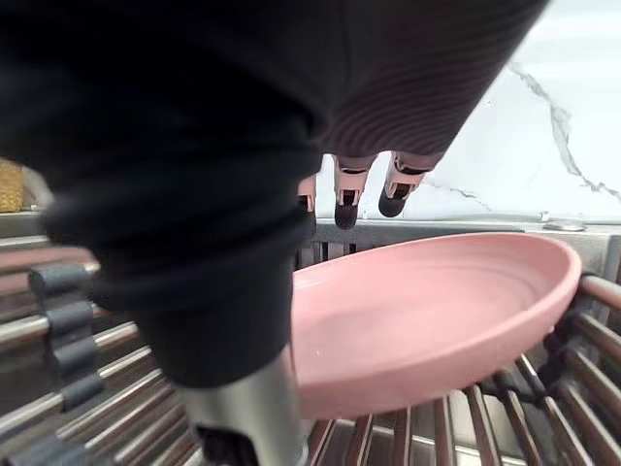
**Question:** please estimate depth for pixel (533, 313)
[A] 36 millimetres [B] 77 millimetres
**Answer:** [B] 77 millimetres

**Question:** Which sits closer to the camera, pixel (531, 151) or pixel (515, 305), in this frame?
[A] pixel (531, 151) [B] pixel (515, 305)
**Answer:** [B] pixel (515, 305)

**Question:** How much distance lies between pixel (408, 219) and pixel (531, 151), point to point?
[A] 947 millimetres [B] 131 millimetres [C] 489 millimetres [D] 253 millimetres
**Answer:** [B] 131 millimetres

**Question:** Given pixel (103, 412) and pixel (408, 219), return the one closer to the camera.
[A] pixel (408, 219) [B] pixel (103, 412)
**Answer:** [B] pixel (103, 412)

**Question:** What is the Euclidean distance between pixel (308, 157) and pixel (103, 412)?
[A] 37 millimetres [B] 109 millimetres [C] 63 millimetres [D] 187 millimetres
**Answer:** [D] 187 millimetres

